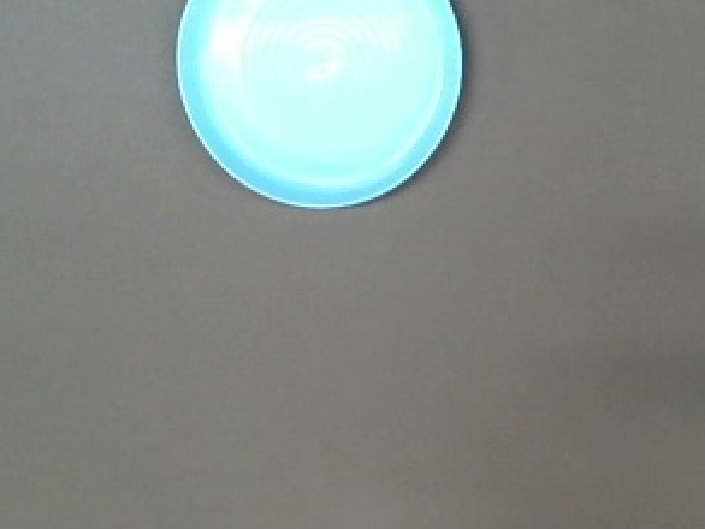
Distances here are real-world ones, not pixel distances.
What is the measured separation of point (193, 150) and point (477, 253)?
20.3 cm

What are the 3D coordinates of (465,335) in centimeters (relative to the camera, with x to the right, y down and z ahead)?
(7.9, 4.9, 63.5)

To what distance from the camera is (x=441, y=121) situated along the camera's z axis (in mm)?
602

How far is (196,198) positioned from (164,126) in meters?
0.052

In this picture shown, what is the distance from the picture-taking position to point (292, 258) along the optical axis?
0.645 m

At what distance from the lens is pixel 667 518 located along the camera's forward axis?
634 mm

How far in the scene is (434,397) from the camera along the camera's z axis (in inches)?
25.42

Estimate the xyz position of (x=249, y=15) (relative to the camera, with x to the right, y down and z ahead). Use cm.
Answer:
(-6.5, -16.0, 61.4)

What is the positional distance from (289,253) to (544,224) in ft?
0.570

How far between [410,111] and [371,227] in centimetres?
8.2

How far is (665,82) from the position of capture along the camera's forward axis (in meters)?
0.588

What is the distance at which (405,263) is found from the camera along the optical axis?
634 mm

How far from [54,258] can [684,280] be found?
432 mm

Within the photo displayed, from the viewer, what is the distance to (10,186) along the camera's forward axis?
26.26 inches

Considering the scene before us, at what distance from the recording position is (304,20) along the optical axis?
1.999 ft

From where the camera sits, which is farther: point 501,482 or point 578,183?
point 501,482

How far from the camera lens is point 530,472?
644mm

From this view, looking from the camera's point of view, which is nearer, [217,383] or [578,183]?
[578,183]

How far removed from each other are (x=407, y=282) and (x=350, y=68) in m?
0.147

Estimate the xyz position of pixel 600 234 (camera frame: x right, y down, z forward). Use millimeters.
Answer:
(166, -20, 610)
